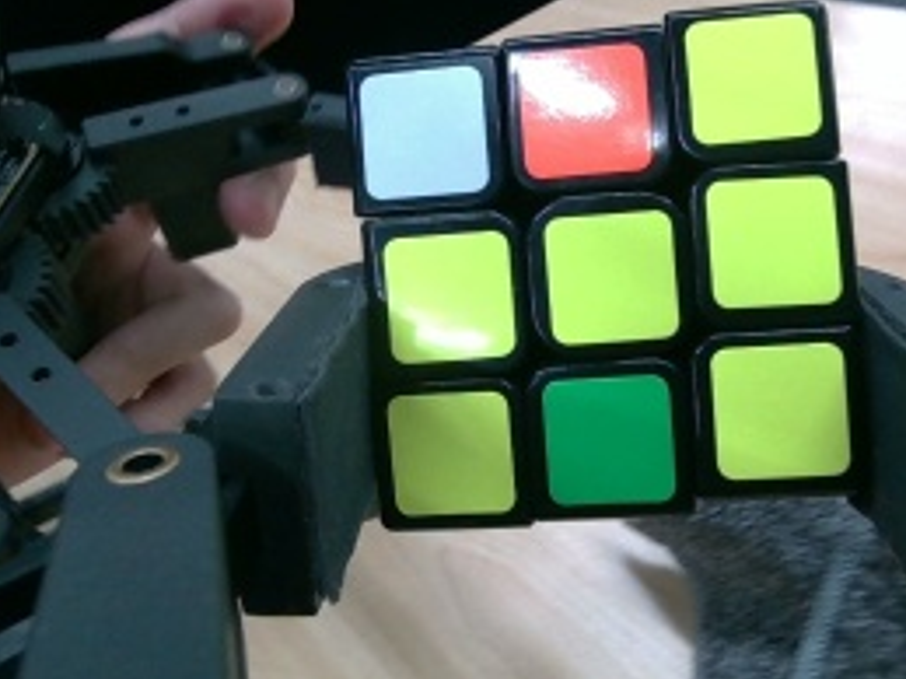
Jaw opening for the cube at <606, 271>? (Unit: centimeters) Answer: Roughly 5.8 centimeters
